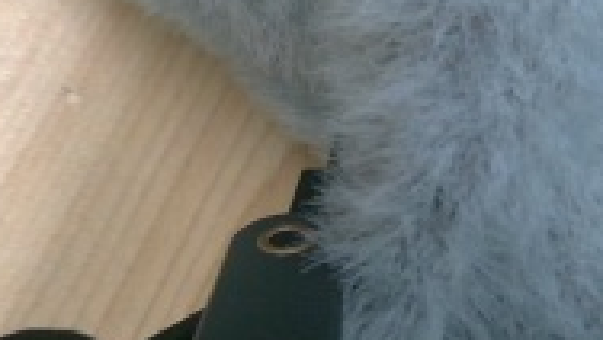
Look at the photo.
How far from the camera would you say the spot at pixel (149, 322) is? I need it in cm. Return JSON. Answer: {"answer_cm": 12}
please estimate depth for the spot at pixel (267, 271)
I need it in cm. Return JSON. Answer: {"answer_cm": 8}
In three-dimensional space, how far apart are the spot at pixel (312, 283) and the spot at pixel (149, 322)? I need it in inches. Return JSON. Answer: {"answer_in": 2}
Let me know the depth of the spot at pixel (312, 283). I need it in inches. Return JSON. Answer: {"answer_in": 3}
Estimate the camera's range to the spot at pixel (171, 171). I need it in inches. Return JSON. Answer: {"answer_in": 5}
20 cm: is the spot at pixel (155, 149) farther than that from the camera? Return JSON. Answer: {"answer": false}
